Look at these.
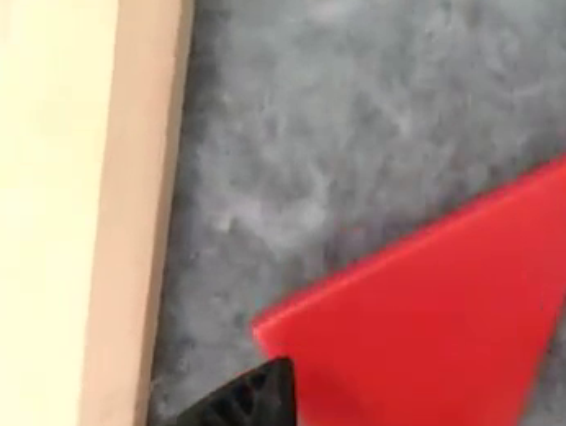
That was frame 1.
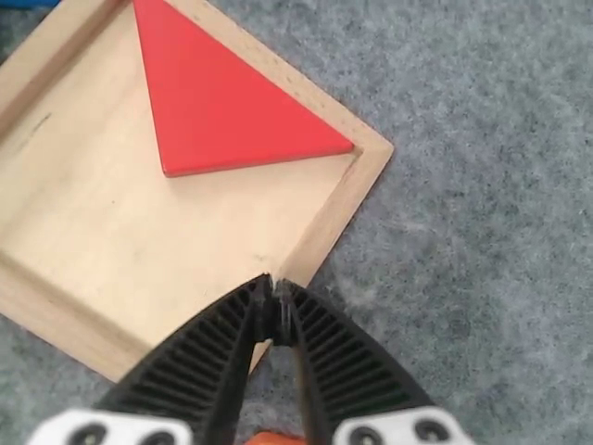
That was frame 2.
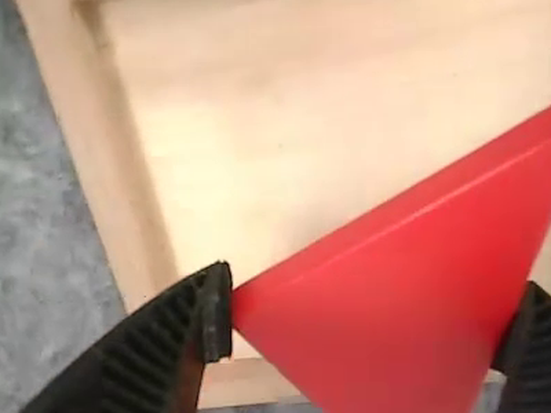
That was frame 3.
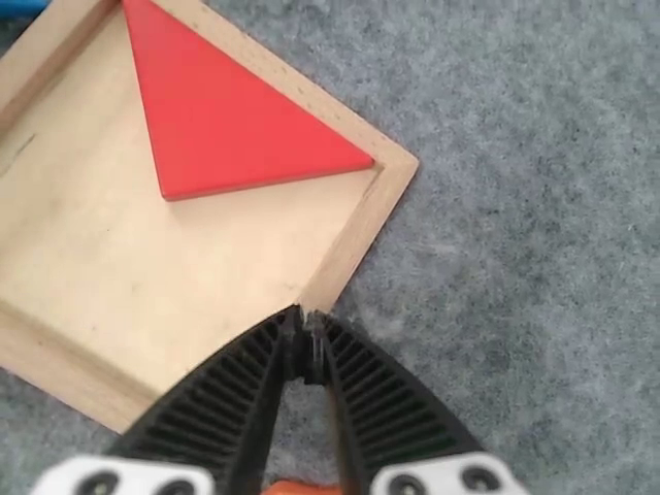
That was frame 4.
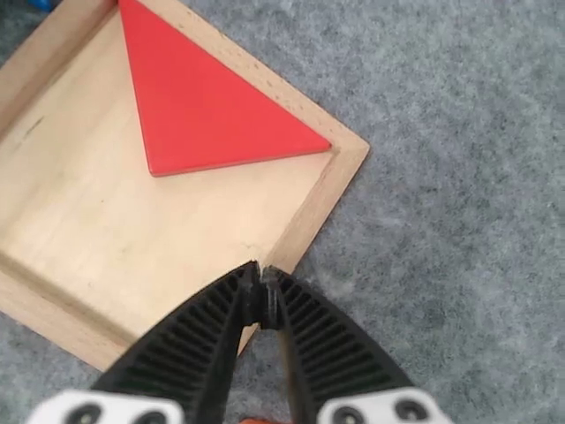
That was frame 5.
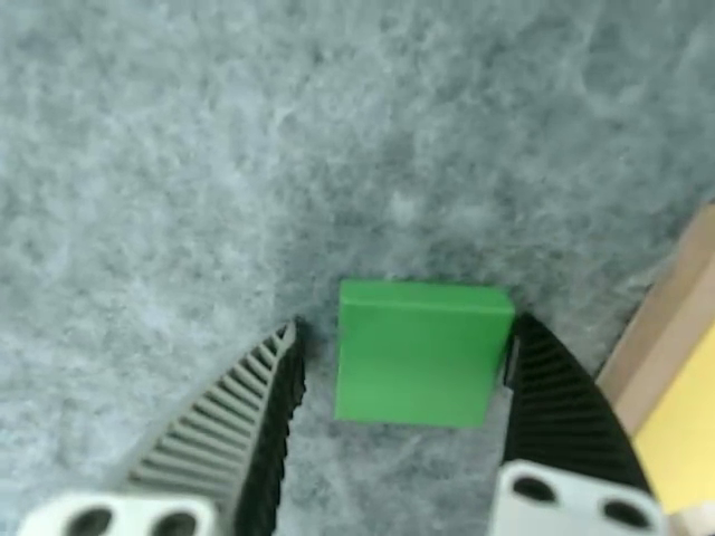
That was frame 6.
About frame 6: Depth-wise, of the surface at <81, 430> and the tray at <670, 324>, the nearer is the tray at <670, 324>.
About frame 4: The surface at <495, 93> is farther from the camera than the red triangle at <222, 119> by 3 centimetres.
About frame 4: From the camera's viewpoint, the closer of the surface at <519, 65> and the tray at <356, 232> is the tray at <356, 232>.
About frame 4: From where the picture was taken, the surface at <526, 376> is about 17 centimetres away.
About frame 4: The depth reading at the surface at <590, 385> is 18 centimetres.
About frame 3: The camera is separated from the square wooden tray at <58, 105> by 13 centimetres.
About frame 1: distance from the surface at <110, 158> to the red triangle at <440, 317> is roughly 6 centimetres
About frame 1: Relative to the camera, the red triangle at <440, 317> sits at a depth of 12 centimetres.
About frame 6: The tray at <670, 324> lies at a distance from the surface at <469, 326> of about 4 centimetres.
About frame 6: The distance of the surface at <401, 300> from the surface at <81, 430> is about 9 centimetres.
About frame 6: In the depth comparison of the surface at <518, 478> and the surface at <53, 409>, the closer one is the surface at <518, 478>.
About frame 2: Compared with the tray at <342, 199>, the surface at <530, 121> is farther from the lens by 3 centimetres.
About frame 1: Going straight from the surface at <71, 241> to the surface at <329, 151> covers 5 centimetres.
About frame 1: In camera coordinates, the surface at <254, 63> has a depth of 13 centimetres.
